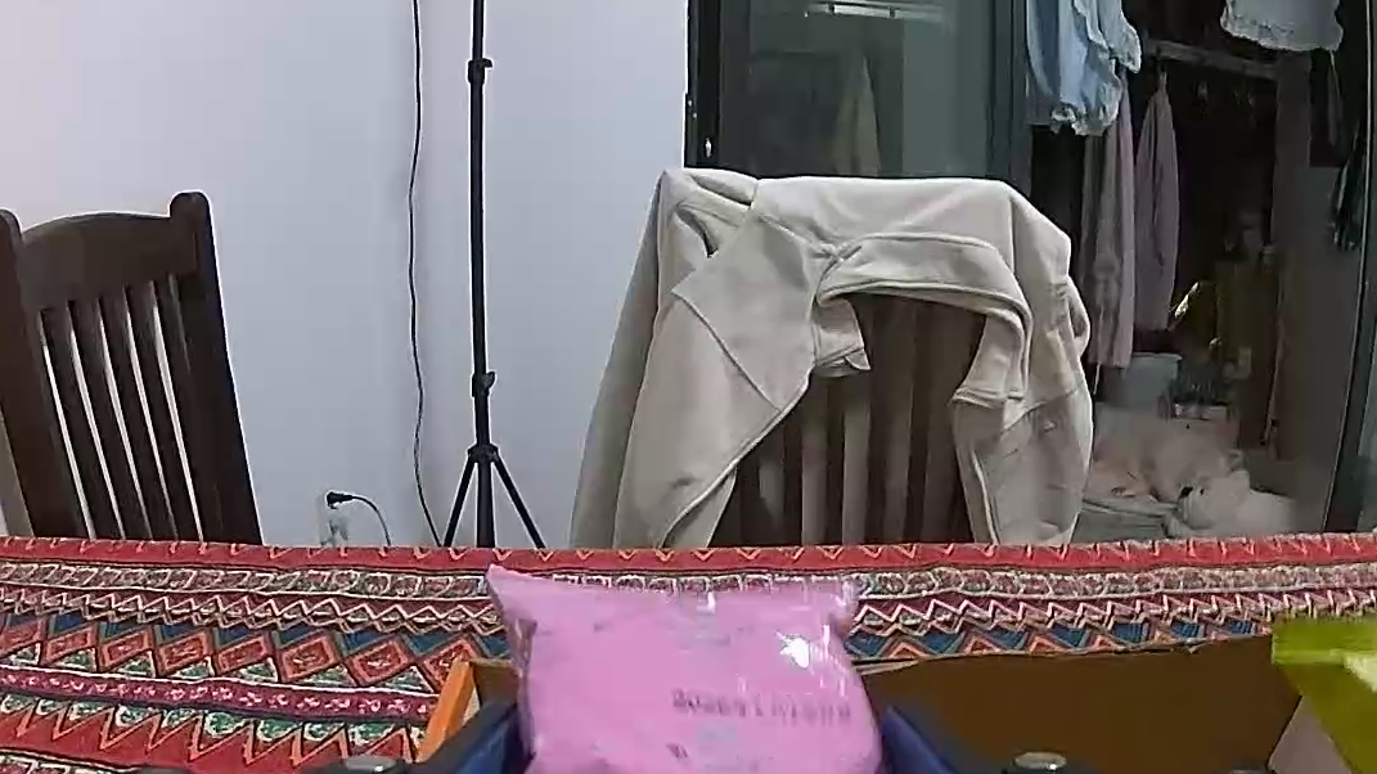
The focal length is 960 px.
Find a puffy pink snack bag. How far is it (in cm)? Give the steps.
Position in the image: (687, 739)
Edges: (528, 741), (880, 746)
Size in pixels = sqrt((880 - 528)^2 + (746 - 741)^2) = 352 px
Actual size: about 5.0 cm
Distance from the camera = focal length * actual size / size in pixels = 960 * 5.0 / 352 = 13.6 cm
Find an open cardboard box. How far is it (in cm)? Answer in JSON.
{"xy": [1092, 720], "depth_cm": 31.1}
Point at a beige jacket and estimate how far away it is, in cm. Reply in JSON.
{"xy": [847, 345], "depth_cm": 106.0}
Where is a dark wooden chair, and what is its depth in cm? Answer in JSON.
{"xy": [102, 370], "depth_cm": 74.5}
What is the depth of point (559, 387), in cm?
173.6
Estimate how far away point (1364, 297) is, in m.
1.953
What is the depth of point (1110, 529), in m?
2.704
